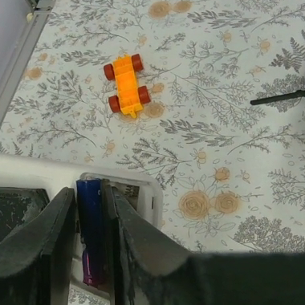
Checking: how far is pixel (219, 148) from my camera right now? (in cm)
approx. 50.0 cm
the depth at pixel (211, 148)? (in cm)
approx. 50.3 cm
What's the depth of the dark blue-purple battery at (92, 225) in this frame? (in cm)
approx. 13.5 cm
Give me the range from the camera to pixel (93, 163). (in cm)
approx. 53.7 cm
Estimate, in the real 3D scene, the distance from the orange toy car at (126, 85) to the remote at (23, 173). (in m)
approx. 0.401 m
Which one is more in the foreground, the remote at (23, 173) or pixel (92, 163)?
the remote at (23, 173)
